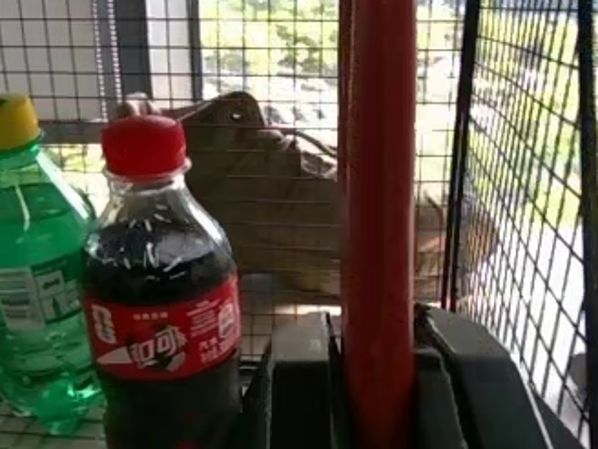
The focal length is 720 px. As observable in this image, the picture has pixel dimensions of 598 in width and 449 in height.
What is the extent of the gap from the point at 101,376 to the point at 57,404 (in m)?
0.064

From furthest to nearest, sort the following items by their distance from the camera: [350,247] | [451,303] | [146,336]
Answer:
[451,303] > [146,336] > [350,247]

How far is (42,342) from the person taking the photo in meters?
0.319

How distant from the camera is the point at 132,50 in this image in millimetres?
820

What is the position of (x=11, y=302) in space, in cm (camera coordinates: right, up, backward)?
(-12.3, -3.3, -30.7)

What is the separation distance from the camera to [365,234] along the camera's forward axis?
7.0 cm

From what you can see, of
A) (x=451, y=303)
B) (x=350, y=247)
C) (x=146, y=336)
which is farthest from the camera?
(x=451, y=303)

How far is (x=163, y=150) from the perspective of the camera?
0.883ft

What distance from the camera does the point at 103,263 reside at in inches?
10.73

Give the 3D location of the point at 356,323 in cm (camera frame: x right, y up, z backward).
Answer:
(0.6, -1.0, -7.0)

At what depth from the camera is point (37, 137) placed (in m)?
0.302

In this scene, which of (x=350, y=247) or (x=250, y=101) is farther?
(x=250, y=101)

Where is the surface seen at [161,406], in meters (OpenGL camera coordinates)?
(-0.055, -0.073, -0.284)

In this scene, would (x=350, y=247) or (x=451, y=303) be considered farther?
(x=451, y=303)

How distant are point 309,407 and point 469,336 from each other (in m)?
0.022

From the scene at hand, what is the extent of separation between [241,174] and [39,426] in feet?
0.668

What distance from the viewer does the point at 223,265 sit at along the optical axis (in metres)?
0.291

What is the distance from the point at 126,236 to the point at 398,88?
0.221 meters

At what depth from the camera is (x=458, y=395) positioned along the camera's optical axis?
70mm

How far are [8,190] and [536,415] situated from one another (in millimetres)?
277

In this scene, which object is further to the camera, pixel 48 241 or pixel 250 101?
pixel 250 101

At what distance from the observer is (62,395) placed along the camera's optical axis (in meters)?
0.335

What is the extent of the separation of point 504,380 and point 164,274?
0.212 m
